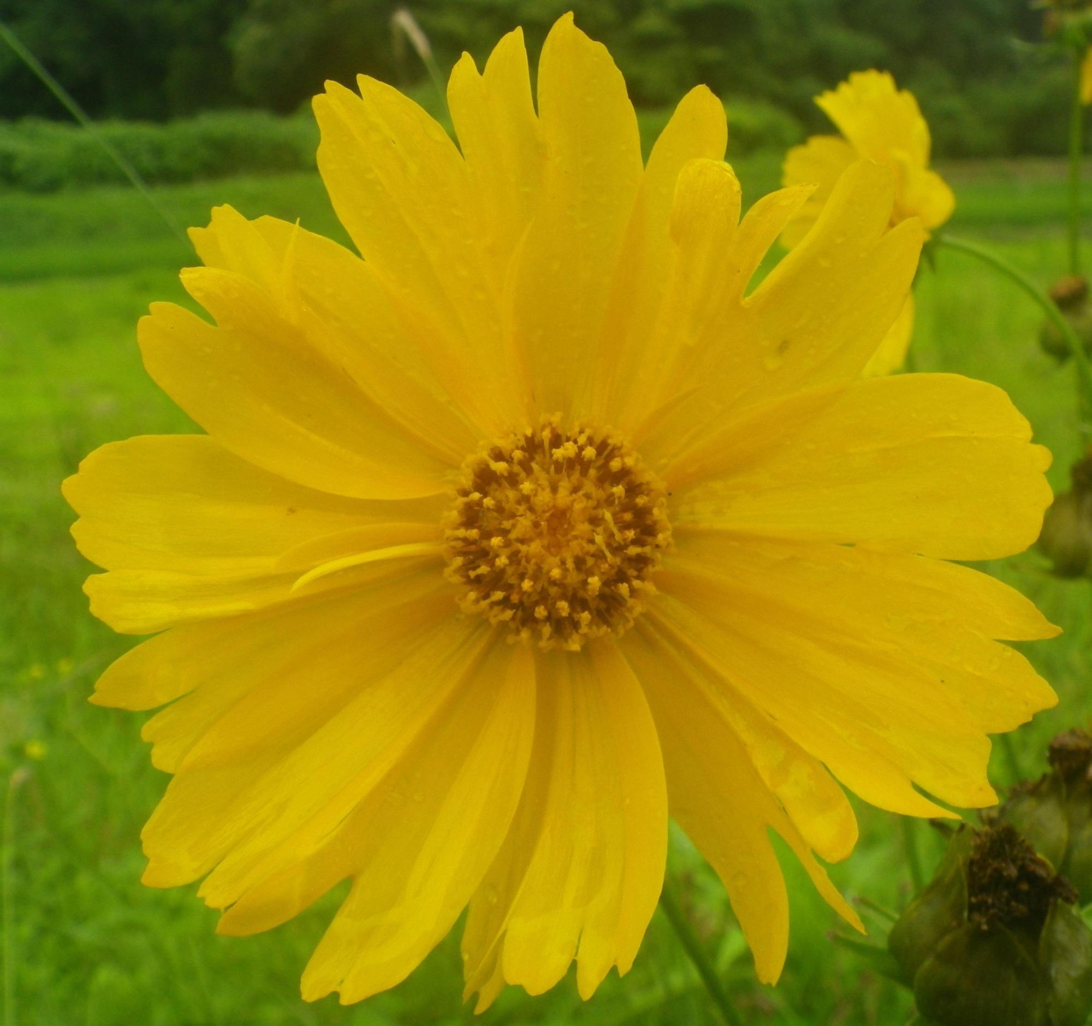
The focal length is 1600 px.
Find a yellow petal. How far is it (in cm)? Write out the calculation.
Location: (862, 658)
Endpoints: (659, 573), (1016, 724)
Apparent span = sqrt((1016 - 659)**2 + (724 - 573)**2) = 388 px
Real span ~ 2.2 cm
Distance from the camera = focal length * real span / apparent span = 1600 * 2.2 / 388 = 9.1 cm
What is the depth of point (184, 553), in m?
0.094
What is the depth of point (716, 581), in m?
0.098
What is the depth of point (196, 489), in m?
0.096
